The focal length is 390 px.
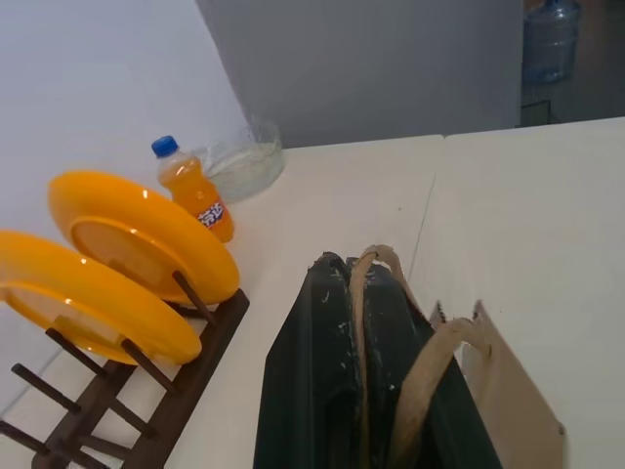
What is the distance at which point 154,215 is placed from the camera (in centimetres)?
29.5

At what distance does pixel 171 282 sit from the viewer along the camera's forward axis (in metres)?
0.358

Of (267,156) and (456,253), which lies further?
(267,156)

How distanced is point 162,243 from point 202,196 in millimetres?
170

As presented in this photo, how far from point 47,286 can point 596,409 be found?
1.177 ft

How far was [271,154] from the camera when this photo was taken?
0.594 meters

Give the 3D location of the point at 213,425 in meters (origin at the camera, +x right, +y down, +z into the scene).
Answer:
(-0.082, 0.157, 0.318)

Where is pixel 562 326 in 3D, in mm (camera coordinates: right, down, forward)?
(187, 68, 287)

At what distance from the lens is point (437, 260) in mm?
379

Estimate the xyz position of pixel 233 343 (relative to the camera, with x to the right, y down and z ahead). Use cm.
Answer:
(-7.7, 10.5, 37.8)

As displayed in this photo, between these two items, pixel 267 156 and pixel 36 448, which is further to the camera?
pixel 267 156

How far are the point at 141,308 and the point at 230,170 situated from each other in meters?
0.345

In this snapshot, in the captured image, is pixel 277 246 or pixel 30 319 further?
pixel 277 246

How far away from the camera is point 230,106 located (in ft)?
2.371

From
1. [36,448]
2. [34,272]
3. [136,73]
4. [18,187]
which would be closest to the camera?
[34,272]

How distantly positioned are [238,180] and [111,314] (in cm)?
35.0

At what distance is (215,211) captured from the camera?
48.4cm

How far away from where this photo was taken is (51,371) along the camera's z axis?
0.422 metres

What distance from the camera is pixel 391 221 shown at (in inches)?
17.62

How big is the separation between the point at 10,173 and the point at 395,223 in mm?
425

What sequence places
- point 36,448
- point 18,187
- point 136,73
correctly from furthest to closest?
1. point 136,73
2. point 18,187
3. point 36,448

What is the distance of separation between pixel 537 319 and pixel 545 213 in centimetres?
13.3

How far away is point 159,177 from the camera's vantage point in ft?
1.459
